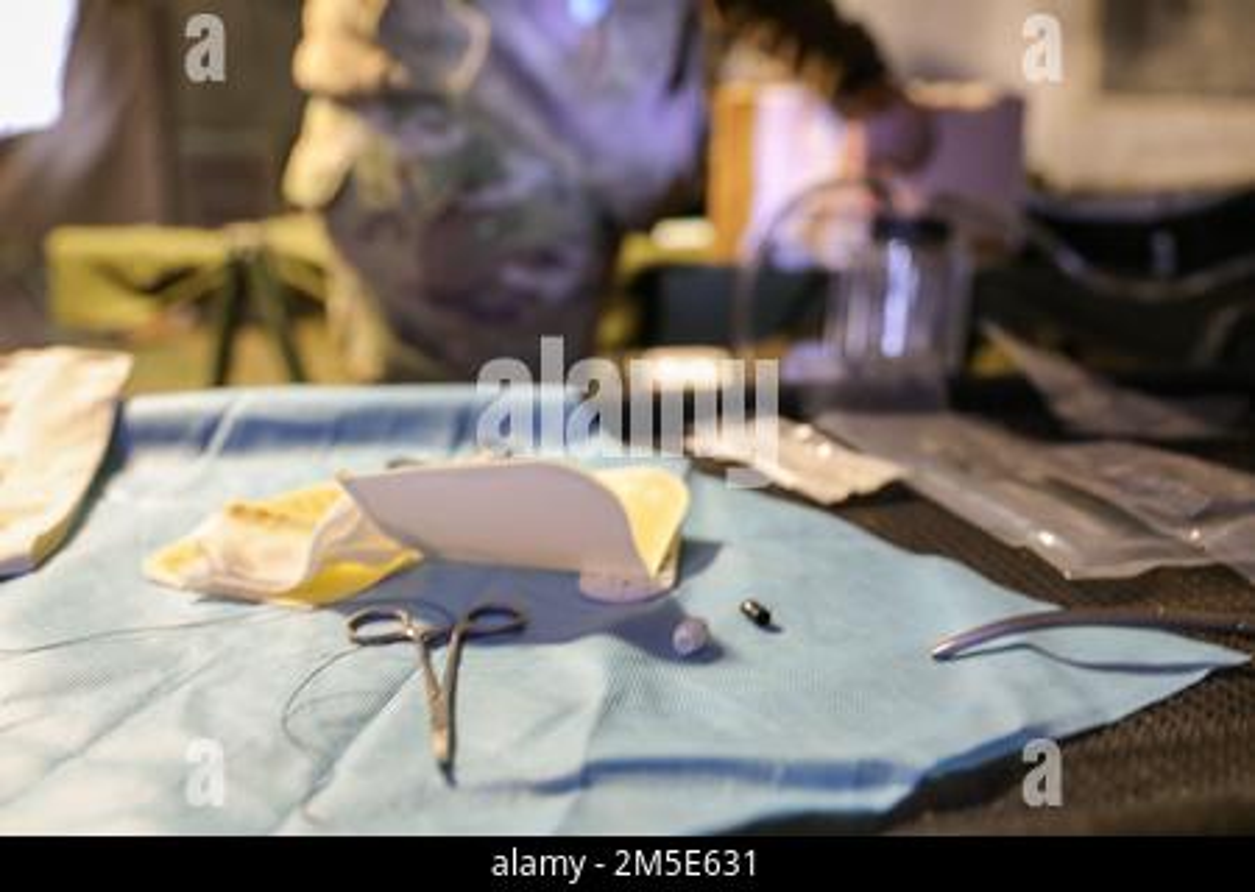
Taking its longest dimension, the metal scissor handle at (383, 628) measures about 3.2 cm.
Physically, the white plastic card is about 16.2 cm in length.
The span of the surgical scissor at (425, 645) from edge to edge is 7.7 cm.
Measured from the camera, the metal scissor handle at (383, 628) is 80.1 cm away.
